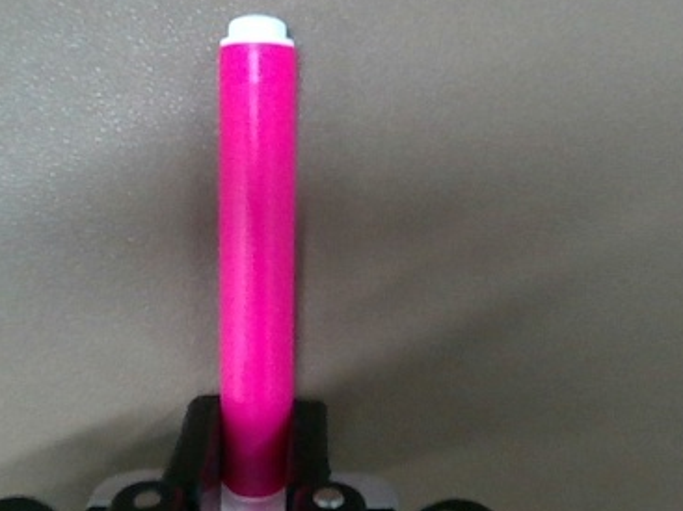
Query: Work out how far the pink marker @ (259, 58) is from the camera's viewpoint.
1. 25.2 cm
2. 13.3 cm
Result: 2.
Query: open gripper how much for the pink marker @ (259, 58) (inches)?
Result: 0.5 in
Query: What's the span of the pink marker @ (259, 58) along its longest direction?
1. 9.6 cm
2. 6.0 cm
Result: 1.
